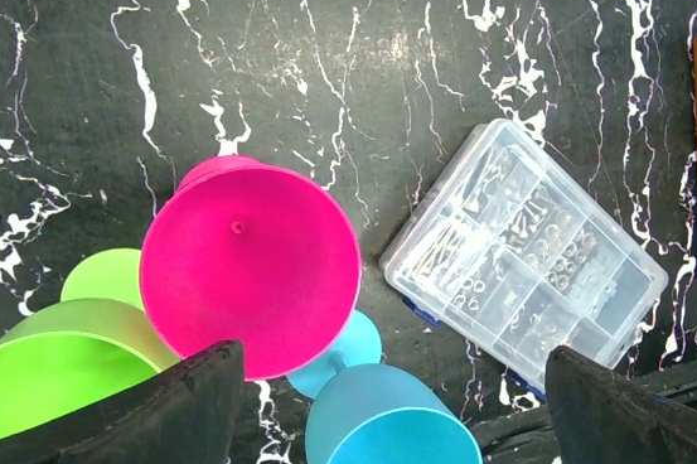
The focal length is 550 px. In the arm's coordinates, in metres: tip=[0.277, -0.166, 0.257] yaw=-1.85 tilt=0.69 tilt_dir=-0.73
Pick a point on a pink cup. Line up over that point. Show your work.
Pink cup: at (248, 257)
Where the gripper would land: (318, 272)
Offset right in the image ≈ -0.025 m
Offset up in the image ≈ -0.004 m
Image right, in the arm's axes = (cos(yaw), sin(yaw)) = (cos(-1.85), sin(-1.85)) = (-0.276, -0.961)
Image up, in the arm's axes = (-sin(yaw), cos(yaw)) = (0.961, -0.276)
Move = offset right × image right + offset up × image up = -0.025 × (-0.276, -0.961) + (-0.004) × (0.961, -0.276) = (0.003, 0.025) m
Target = tip + move = (0.277, -0.166) + (0.003, 0.025) = (0.280, -0.141) m
Distance to move = √(0.003² + 0.025²) = 0.025 m
Lined up before moving (within 0.02 m)? 0.025 ≥ 0.02, so no
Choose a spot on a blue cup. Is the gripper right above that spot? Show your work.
Blue cup: at (393, 454)
Where the gripper would land: (318, 272)
Offset right in the image ≈ 0.046 m
Offset up in the image ≈ -0.117 m
Image right, in the arm's axes = (cos(yaw), sin(yaw)) = (cos(-1.85), sin(-1.85)) = (-0.276, -0.961)
Image up, in the arm's axes = (-sin(yaw), cos(yaw)) = (0.961, -0.276)
Move = offset right × image right + offset up × image up = 0.046 × (-0.276, -0.961) + (-0.117) × (0.961, -0.276) = (-0.125, -0.012) m
Target = tip + move = (0.277, -0.166) + (-0.125, -0.012) = (0.152, -0.178) m
Distance to move = √((-0.125)² + (-0.012)²) = 0.126 m
Lined up (within 0.02 m)? 0.126 ≥ 0.02, so no
